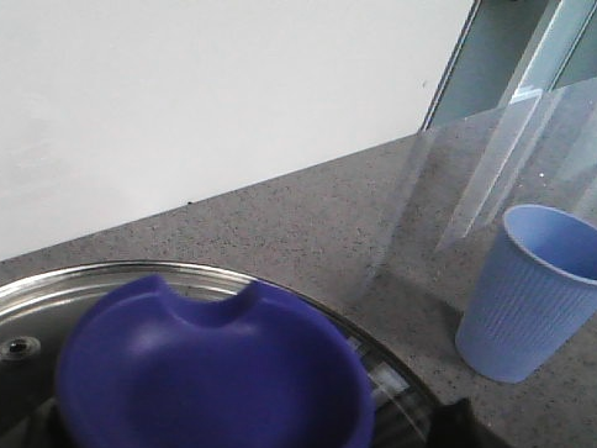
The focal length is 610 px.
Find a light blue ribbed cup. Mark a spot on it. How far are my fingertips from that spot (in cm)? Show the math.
Where the fingertips would meet: pixel (256, 444), depth ≈ 11.6 cm
Light blue ribbed cup: pixel (551, 268), depth ≈ 34.9 cm
Forward = object depth - fingertip depth = 34.9 - 11.6 = 23.3 cm
Right of the fingertips ≈ 16.8 cm
Down from the fingertips ≈ -3.5 cm
Straight-line distance = √(forward² + right² + down²) = √(23.3² + 16.8² + (-3.5)²) = 28.9 cm
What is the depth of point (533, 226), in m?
0.411
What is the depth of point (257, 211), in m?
0.509
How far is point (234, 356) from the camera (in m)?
0.131
